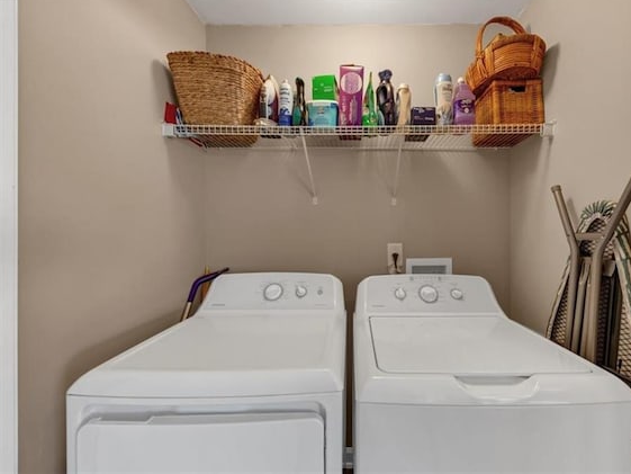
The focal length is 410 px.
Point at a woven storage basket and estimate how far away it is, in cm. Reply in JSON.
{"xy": [216, 89], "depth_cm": 161.7}
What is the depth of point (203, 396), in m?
1.048
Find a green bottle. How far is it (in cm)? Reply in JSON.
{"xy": [369, 106], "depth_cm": 169.9}
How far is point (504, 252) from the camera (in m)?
2.023
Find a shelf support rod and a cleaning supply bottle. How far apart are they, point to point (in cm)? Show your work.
Shelf support rod: pixel (309, 170), depth ≈ 186.9 cm
Cleaning supply bottle: pixel (386, 99), depth ≈ 169.1 cm
Gap across the image ≈ 43.2 cm
Depth gap = 186.9 - 169.1 = 17.8 cm
Total distance = sqrt(gap across the image^2 + depth gap^2) = sqrt(43.2^2 + 17.8^2) = 46.7 cm
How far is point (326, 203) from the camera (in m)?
1.998
